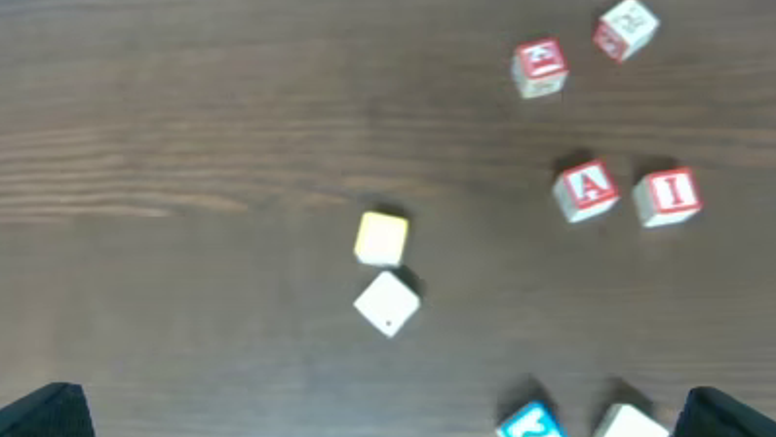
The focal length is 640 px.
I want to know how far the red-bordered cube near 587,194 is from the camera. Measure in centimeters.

around 43.0 centimeters

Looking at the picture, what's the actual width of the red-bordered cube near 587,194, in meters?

around 0.039 meters

